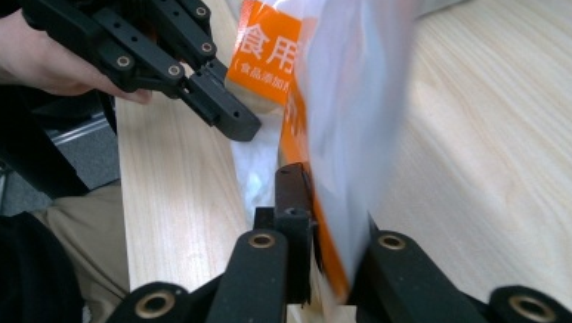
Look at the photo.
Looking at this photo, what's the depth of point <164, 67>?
6.3 in

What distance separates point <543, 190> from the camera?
7.7 in

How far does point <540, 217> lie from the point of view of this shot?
7.4 in

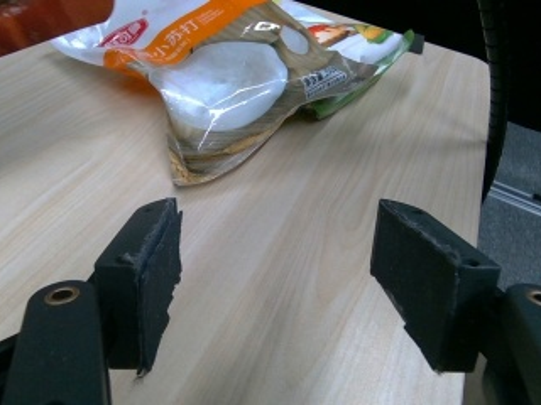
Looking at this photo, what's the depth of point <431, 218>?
3.7 in

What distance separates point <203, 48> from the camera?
10.2 in

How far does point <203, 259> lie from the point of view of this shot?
7.3 in

